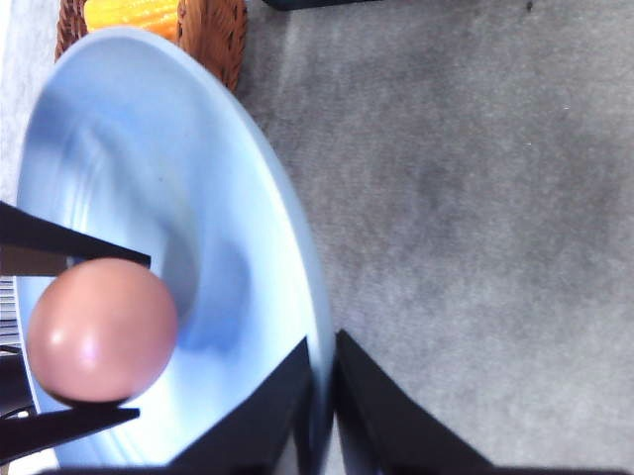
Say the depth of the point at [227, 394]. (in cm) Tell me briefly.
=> That's 15.9 cm.
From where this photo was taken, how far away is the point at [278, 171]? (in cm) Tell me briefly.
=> I'd say 10.2 cm.
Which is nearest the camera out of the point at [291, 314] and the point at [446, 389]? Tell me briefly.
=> Should be the point at [291, 314].
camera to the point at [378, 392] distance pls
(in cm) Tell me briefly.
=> It's 8.7 cm away.
